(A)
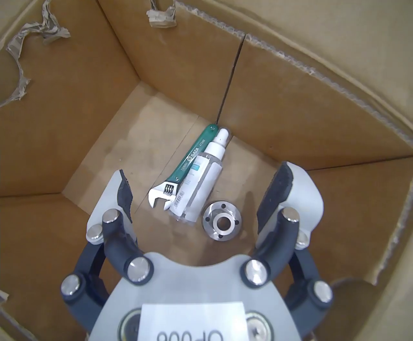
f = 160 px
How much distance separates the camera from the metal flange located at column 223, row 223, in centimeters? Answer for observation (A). 21.9 cm.
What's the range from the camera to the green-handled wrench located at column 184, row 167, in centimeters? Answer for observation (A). 22.9 cm.
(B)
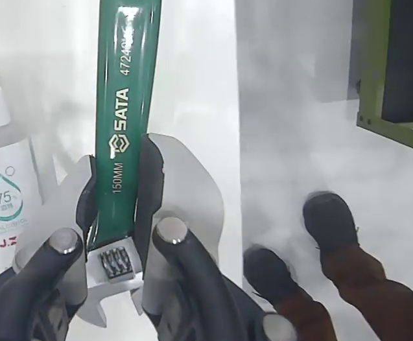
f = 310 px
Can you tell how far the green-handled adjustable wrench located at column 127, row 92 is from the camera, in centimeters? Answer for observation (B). 11.3 cm.
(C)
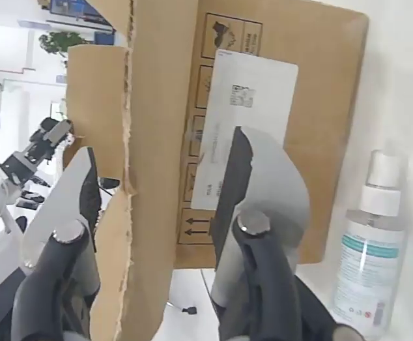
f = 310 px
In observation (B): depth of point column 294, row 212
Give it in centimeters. 89.1 cm.
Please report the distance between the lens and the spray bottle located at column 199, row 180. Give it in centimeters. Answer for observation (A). 19.7 cm.
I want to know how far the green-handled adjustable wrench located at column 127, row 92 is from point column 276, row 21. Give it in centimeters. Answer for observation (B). 69.1 cm.
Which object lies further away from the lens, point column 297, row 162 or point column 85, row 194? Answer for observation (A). Point column 85, row 194.
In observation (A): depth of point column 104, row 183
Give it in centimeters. 23.7 cm.
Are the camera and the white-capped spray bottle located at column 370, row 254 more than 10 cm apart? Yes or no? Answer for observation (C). Yes.
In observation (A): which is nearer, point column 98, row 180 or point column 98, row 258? Point column 98, row 258.
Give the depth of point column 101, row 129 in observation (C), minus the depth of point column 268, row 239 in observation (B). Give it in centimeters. -38.6 cm.
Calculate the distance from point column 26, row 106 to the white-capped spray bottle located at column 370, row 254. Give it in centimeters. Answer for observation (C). 750.0 cm.
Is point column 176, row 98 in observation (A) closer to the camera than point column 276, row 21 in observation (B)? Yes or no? Yes.
